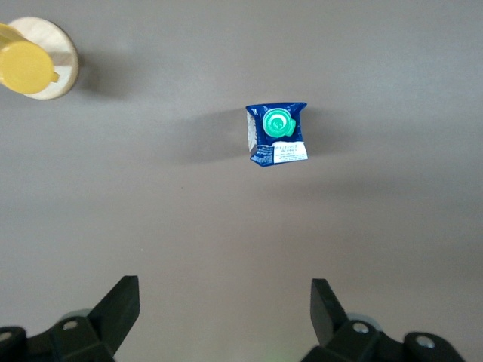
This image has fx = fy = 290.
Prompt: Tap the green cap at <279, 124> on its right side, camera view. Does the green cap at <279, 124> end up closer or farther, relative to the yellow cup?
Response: closer

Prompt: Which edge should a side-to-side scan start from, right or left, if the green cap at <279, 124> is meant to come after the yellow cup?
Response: left

